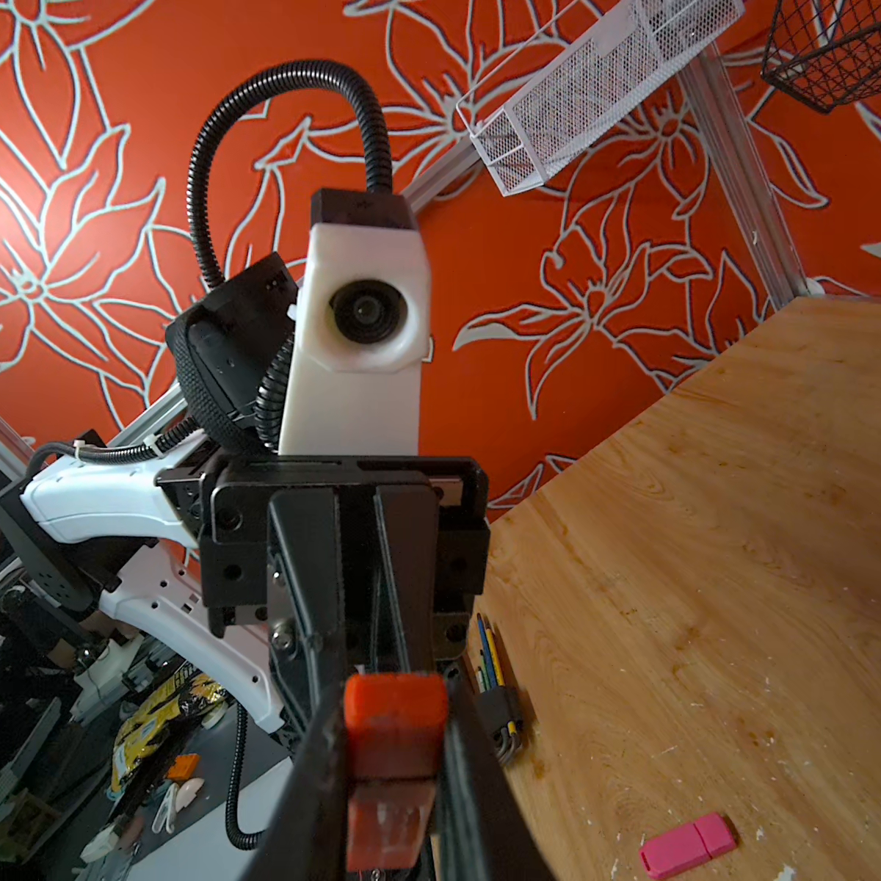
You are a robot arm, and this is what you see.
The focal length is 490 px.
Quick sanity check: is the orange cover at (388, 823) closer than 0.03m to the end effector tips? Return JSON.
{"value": true}
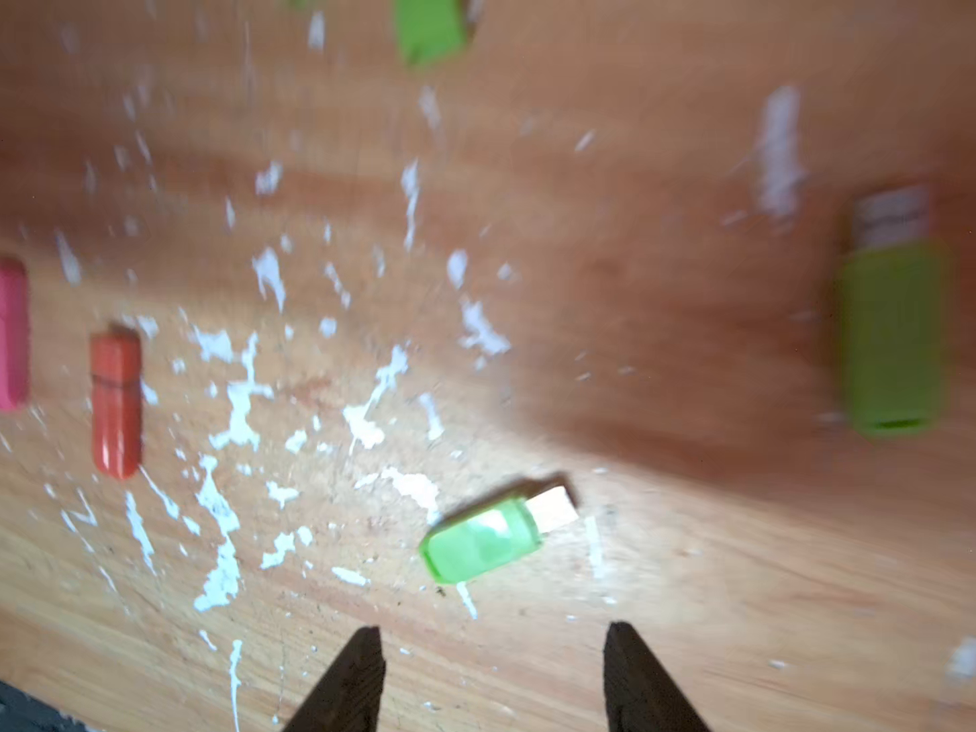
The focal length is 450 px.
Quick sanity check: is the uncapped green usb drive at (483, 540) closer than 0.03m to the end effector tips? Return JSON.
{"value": false}
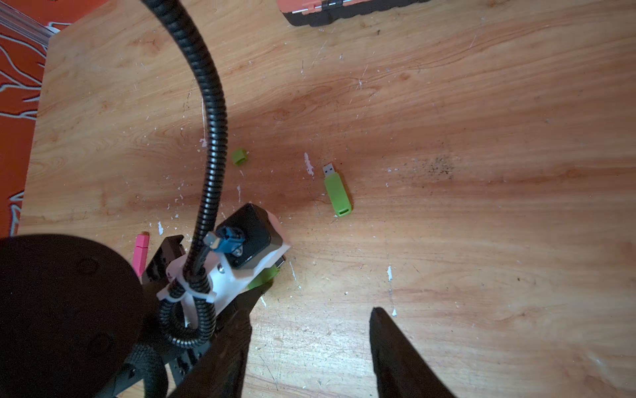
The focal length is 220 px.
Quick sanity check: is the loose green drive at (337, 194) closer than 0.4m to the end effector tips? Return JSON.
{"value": true}
